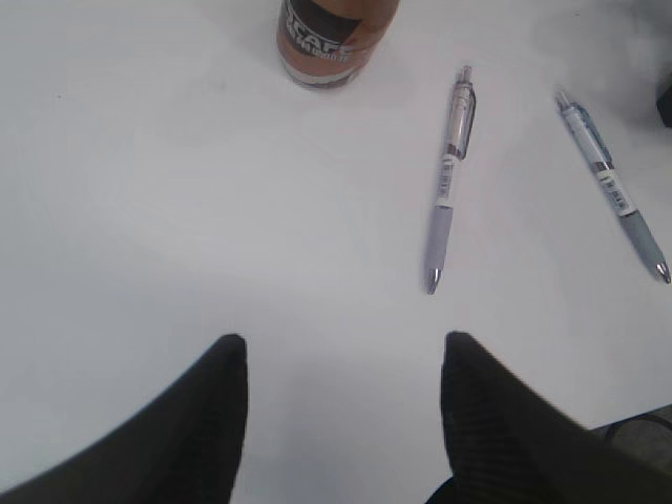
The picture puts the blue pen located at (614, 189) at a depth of 13.3 inches.
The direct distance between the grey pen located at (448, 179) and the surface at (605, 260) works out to 4.7 inches.
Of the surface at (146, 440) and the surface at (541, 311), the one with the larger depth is the surface at (541, 311).
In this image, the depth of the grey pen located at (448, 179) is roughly 12.3 inches.
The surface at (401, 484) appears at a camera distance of 11.7 inches.
